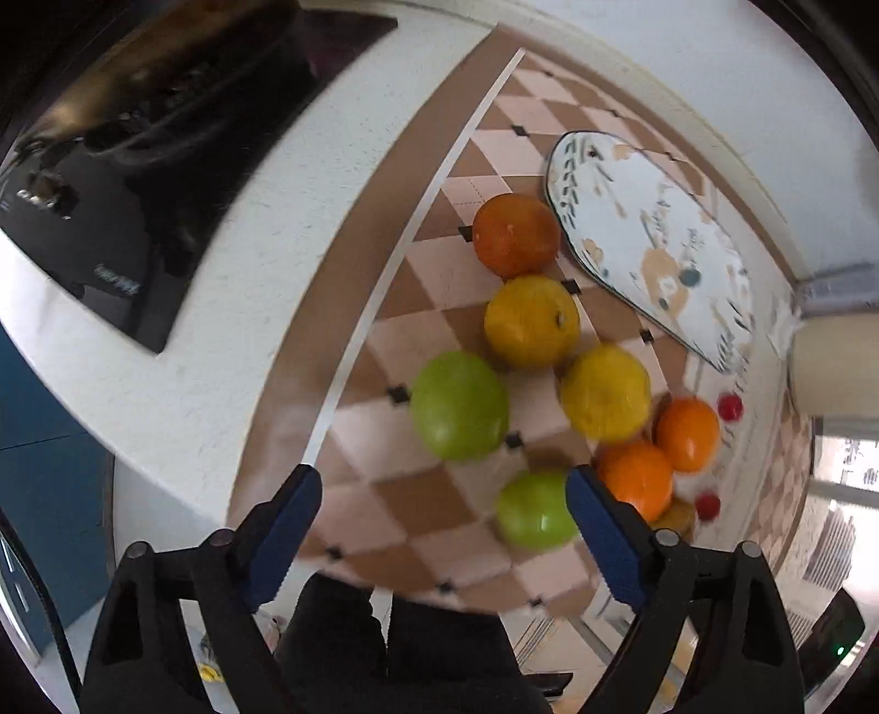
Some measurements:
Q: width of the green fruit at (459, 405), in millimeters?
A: 54
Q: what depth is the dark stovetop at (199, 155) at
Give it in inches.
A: 6.9
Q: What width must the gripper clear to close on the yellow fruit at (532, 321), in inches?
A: 2.1
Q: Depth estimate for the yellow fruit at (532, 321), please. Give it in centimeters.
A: 17.6
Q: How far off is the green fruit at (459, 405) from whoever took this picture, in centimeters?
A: 17.5
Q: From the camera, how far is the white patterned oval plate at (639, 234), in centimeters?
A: 23.6
